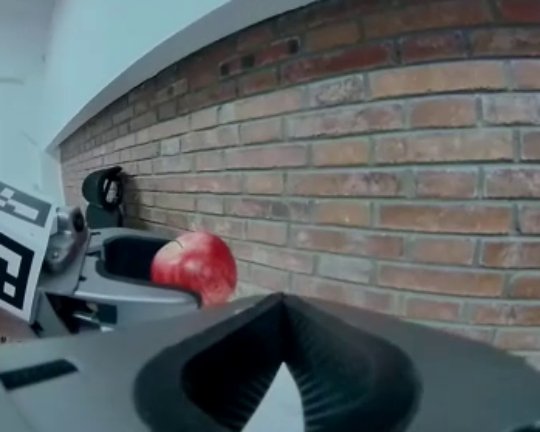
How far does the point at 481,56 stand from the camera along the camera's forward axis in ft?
0.72

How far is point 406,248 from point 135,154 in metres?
0.92

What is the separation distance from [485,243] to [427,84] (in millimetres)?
277

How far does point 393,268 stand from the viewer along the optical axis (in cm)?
38.8

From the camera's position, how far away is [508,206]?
255 millimetres

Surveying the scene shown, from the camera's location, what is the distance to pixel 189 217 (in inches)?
27.21

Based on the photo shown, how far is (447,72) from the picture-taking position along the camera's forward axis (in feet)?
0.85

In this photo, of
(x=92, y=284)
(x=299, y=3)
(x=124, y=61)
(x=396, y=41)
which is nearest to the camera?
(x=92, y=284)

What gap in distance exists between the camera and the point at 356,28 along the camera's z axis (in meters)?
0.32

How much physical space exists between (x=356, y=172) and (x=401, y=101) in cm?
14.5

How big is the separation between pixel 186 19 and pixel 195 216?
0.49m

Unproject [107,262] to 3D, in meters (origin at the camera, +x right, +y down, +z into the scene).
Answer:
(-0.161, 0.049, 0.214)

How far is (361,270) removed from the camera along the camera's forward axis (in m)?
0.42

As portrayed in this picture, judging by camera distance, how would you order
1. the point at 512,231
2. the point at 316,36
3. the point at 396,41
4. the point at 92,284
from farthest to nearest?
1. the point at 316,36
2. the point at 396,41
3. the point at 512,231
4. the point at 92,284

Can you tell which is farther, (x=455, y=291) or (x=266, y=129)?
(x=266, y=129)

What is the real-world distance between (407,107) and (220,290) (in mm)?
372

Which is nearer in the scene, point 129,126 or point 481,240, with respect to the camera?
point 481,240

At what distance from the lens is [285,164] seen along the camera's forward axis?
468mm

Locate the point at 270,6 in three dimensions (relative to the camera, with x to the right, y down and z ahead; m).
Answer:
(-0.010, -0.370, 0.323)

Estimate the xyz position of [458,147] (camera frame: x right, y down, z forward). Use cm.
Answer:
(29.0, -9.9, 28.2)

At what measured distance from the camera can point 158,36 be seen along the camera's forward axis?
41.0cm

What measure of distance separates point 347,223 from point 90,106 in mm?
1055

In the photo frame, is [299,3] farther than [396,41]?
Yes
